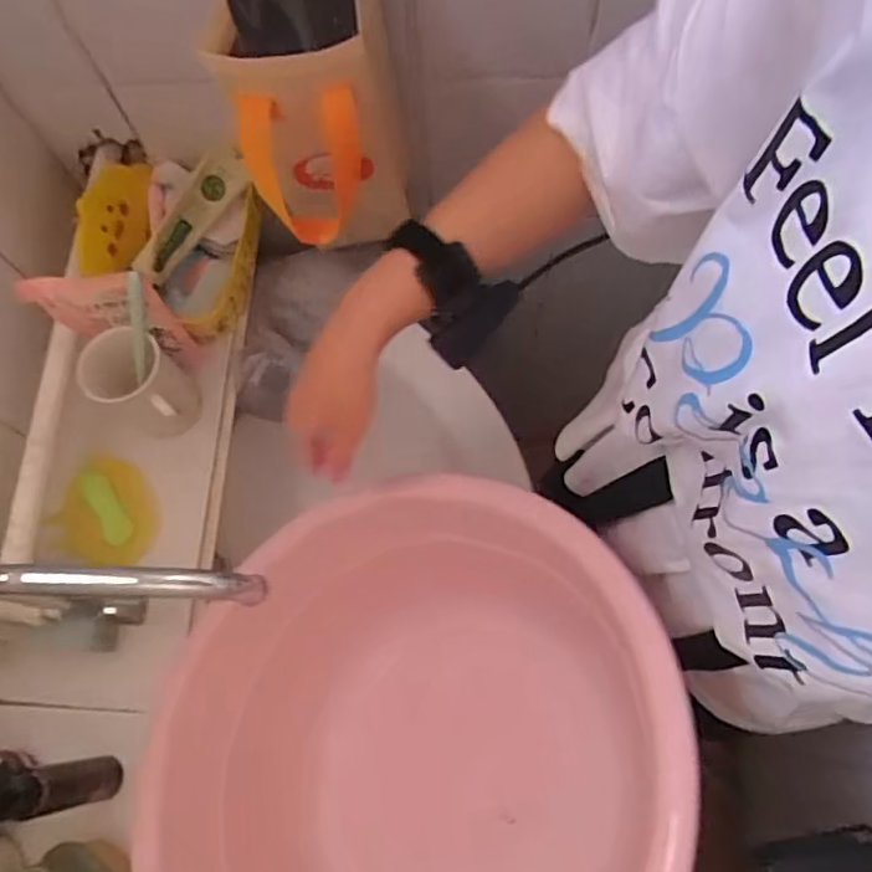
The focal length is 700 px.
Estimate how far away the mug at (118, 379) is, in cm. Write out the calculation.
Endpoints: (83, 347), (199, 416)
Actual span ≈ 13.2 cm
Span in the image = √((199 − 83)² + (416 − 347)²) = 135 px
Depth = focal length × actual span / span in the image = 700 × 13.2 / 135 = 68.4 cm
